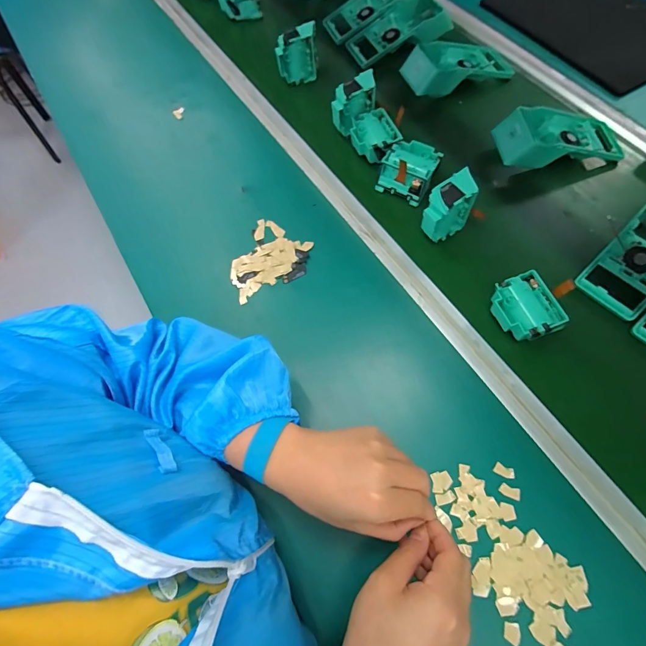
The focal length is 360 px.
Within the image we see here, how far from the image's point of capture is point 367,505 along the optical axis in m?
0.264

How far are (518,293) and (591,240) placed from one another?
0.170m

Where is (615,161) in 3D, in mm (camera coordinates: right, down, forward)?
(450, -247, 545)

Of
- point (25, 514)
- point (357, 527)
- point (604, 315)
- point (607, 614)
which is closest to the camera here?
point (25, 514)

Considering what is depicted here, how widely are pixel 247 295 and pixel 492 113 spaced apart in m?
0.528

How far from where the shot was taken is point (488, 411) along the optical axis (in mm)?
412

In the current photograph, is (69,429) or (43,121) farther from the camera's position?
(43,121)

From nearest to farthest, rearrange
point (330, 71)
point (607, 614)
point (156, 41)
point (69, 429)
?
point (69, 429)
point (607, 614)
point (330, 71)
point (156, 41)

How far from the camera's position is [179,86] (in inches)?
27.75

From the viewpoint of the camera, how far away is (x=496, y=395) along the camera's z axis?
418 mm

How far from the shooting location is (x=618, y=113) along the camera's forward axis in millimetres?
583

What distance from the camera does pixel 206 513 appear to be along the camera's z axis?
0.913 feet

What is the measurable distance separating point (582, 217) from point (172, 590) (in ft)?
2.048

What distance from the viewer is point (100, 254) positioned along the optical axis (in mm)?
2038

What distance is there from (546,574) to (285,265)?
45.1 cm

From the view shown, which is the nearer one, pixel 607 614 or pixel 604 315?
pixel 607 614

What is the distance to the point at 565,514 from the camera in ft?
1.175

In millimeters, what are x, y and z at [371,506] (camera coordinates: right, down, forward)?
(36, 134, 262)

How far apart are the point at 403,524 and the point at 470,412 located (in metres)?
0.174

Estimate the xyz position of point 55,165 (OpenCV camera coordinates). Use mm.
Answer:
(-1285, -758, 1814)

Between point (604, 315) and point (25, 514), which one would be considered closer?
point (25, 514)

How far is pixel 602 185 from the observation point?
0.543 m

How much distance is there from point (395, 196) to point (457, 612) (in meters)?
0.495
